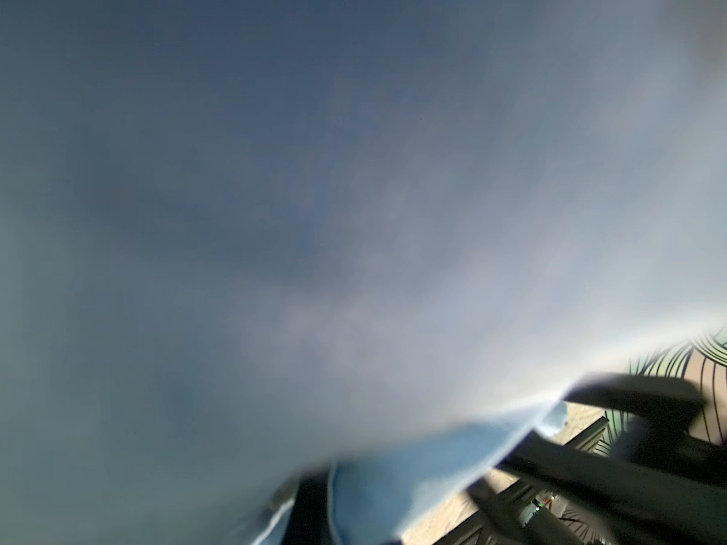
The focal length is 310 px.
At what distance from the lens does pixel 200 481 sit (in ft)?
0.233

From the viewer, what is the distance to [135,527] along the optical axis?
0.289 ft

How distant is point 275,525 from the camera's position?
4.26 inches

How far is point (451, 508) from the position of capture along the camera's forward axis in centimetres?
28.7

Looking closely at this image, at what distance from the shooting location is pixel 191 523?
65 mm
